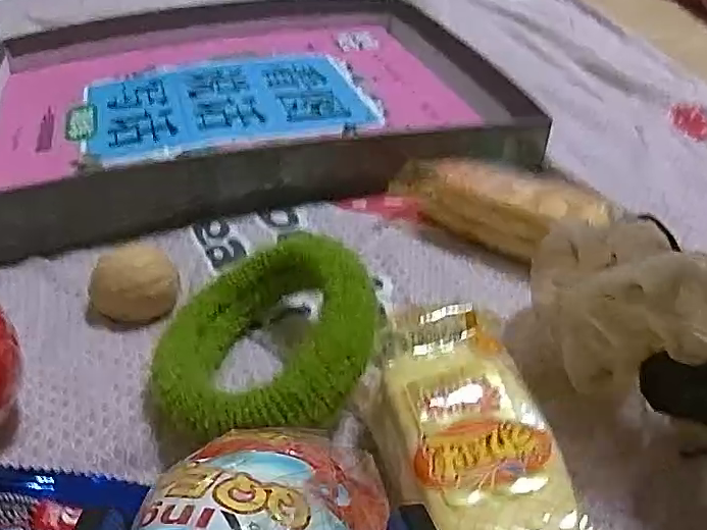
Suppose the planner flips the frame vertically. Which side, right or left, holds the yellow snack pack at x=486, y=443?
right

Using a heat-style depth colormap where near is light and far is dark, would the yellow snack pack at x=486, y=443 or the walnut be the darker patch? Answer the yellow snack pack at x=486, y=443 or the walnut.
the walnut

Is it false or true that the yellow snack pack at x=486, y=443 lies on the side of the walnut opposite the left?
true

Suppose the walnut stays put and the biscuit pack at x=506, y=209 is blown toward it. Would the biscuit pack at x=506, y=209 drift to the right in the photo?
no

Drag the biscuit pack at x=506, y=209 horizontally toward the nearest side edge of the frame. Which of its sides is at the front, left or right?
right

